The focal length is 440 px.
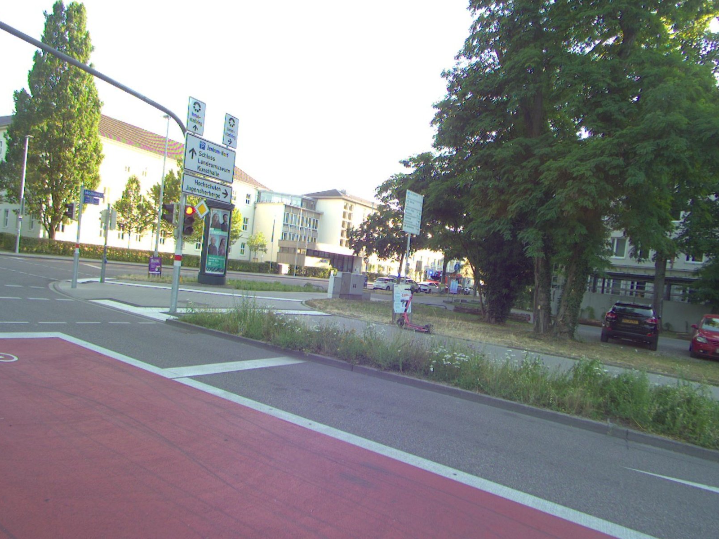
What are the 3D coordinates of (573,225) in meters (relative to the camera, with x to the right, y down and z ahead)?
(6.24, -1.23, 13.33)

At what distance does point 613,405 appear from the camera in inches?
260

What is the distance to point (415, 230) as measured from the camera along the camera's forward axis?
14.4 metres

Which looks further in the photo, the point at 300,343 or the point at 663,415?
the point at 300,343

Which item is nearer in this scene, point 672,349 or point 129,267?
point 672,349

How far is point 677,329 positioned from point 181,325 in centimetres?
3199

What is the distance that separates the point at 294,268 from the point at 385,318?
44655mm

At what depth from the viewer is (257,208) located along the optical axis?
7574 cm

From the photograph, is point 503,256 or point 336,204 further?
point 336,204

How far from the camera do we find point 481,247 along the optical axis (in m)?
21.7

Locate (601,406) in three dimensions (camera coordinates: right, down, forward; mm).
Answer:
(3508, 1917, 6568)

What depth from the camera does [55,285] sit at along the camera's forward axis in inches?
632

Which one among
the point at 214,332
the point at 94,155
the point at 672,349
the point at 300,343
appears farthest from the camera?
the point at 94,155

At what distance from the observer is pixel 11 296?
1164 centimetres

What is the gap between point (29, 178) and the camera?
3551 centimetres

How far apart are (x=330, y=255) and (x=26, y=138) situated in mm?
41085

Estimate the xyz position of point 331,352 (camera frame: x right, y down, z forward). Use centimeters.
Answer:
(-56, 156, 860)

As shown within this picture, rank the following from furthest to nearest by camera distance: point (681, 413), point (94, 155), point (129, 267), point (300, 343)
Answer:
point (94, 155) > point (129, 267) > point (300, 343) > point (681, 413)

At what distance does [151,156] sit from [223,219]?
40840 millimetres

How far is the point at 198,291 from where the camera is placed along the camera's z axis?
19.6 metres

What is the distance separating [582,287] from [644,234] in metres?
2.86

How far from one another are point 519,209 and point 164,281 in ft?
58.9

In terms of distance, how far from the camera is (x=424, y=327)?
503 inches
